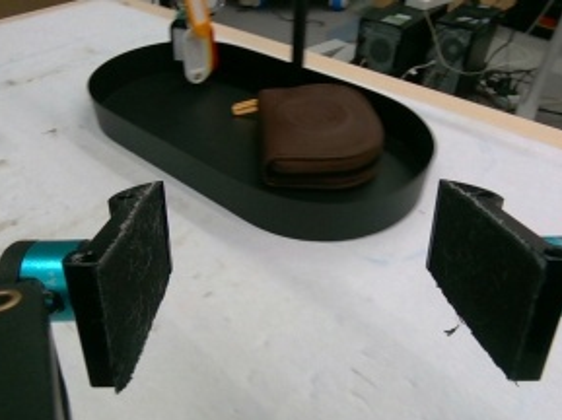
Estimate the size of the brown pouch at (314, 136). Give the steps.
Physical size ≈ 8.0 cm
Endpoints: (263, 136), (382, 136)
Apparent size = 382 - 263 = 119 px
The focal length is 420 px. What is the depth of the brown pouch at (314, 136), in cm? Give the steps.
Depth = focal length · physical size / apparent size = 420 · 8.0 / 119 = 28.2 cm
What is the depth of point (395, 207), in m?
0.25
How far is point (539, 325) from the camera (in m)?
0.07
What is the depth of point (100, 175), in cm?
30.2
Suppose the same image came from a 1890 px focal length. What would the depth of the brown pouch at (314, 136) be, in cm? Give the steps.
Depth = focal length · physical size / apparent size = 1890 · 8.0 / 119 = 127.1 cm
